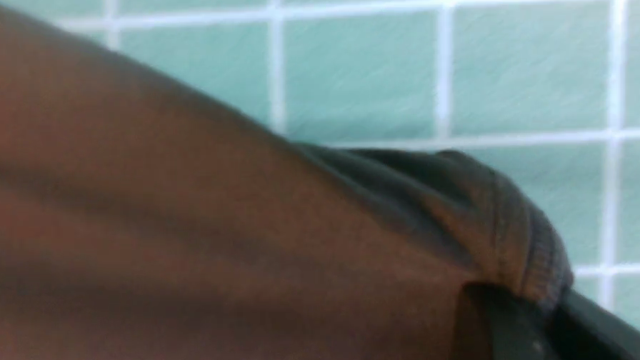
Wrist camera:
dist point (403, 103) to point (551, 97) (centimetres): 4.0
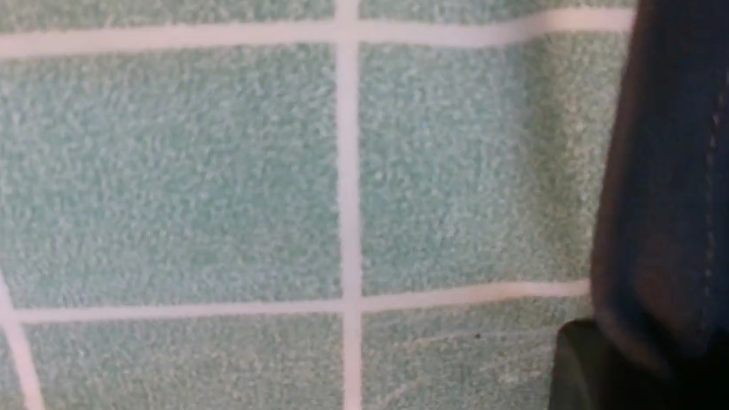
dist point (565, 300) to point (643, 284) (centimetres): 1.1
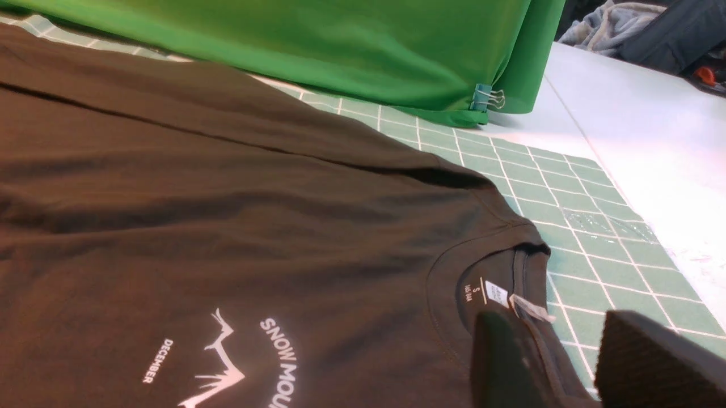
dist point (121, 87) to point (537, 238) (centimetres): 41.6
